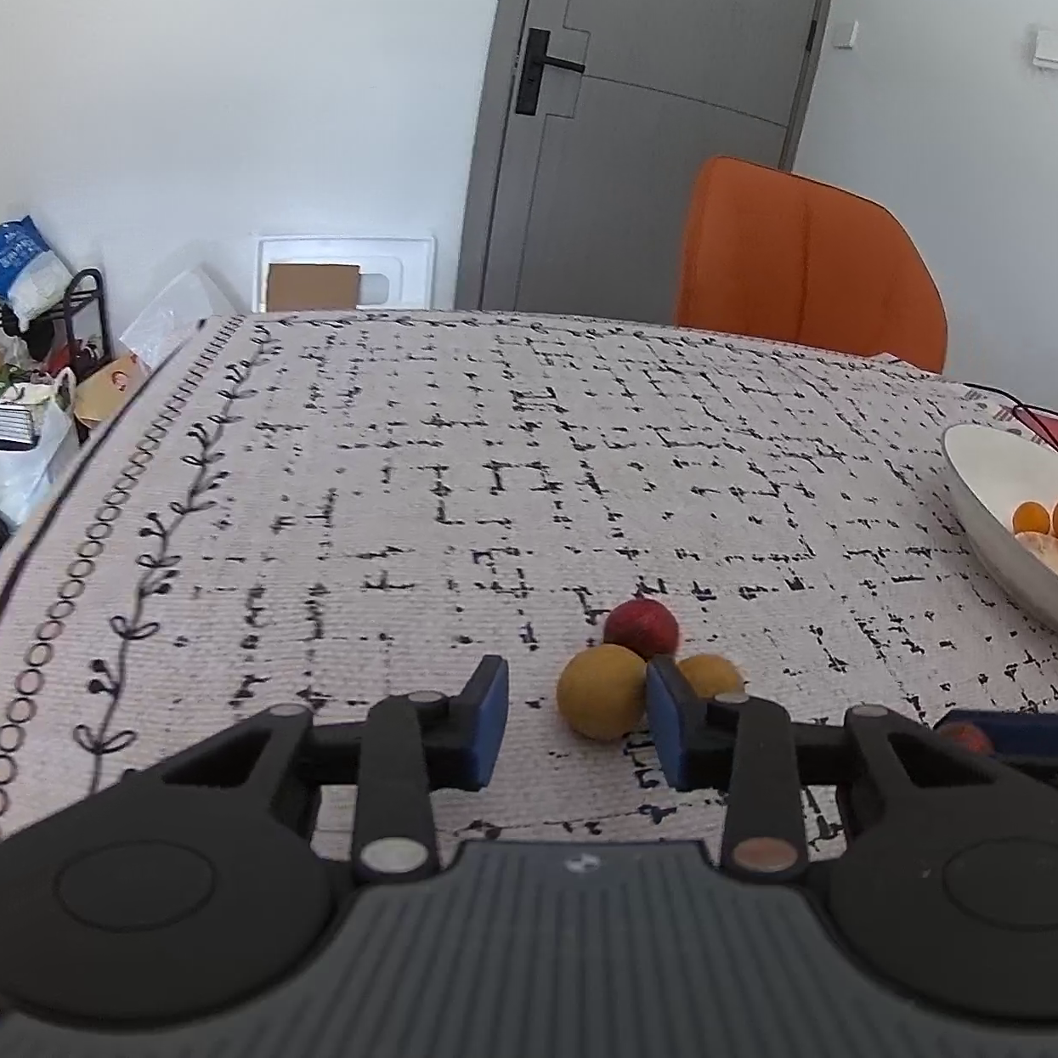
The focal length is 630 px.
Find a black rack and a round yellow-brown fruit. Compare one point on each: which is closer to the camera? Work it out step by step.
Black rack: at (75, 300), depth ≈ 115.3 cm
Round yellow-brown fruit: at (598, 695), depth ≈ 16.2 cm
Compare the depths: 16.2 < 115.3
Closer: round yellow-brown fruit
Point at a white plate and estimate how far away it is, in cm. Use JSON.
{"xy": [995, 469], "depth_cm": 34.2}
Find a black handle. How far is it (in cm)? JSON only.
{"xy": [537, 39], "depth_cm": 121.1}
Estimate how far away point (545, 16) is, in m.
1.176
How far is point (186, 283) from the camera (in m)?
1.214
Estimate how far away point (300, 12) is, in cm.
102.1
